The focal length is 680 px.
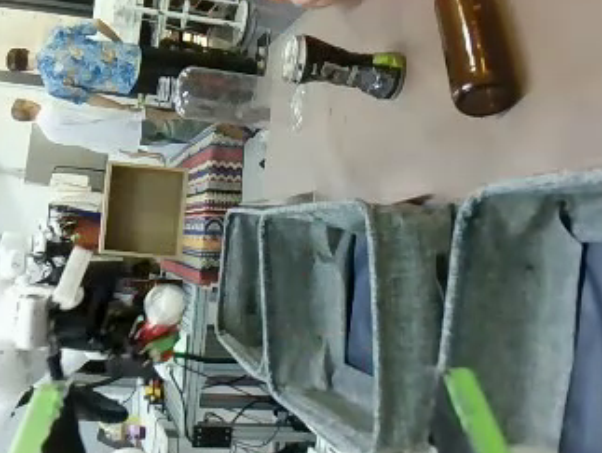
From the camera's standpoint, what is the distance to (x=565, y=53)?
0.47 meters

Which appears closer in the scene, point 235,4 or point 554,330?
point 554,330

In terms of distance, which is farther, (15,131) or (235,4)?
(15,131)

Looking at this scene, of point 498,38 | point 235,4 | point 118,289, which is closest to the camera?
point 498,38

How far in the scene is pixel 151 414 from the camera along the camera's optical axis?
274.6 cm

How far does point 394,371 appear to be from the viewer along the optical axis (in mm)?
524

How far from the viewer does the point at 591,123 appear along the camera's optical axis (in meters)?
0.44

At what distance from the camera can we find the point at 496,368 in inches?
17.91

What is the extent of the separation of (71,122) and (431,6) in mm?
4307

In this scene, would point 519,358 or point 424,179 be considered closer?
point 519,358

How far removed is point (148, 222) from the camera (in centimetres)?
280.0

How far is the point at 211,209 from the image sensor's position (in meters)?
2.32

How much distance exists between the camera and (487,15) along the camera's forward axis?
0.54 metres

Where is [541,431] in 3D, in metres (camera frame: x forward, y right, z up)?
(0.440, 0.171, -0.145)

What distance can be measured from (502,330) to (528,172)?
0.13 meters

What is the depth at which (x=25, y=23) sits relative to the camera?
17.928 feet

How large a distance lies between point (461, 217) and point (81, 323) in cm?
54.4

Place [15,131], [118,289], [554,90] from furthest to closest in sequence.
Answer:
[15,131] → [118,289] → [554,90]

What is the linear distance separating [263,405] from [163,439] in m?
0.43

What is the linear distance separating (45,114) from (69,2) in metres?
1.57

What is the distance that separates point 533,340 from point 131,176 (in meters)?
2.50

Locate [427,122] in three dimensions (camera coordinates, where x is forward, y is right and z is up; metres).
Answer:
(0.672, 0.130, 0.105)

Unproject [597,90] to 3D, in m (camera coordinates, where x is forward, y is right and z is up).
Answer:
(0.436, 0.210, 0.093)
